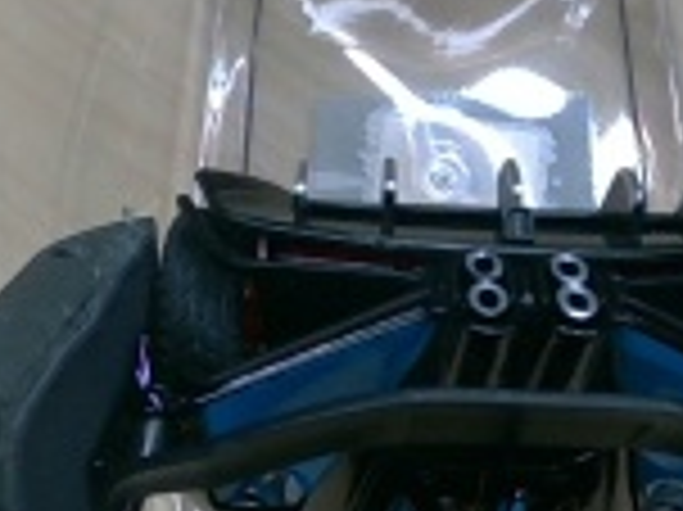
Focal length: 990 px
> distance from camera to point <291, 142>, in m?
~0.252 m
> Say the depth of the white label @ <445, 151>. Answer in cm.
~25.0 cm
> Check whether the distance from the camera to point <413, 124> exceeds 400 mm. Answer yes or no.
No
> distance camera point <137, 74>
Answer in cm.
~26.2 cm
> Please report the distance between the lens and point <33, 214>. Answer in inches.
~9.8 in
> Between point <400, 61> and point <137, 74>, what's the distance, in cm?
~6.9 cm
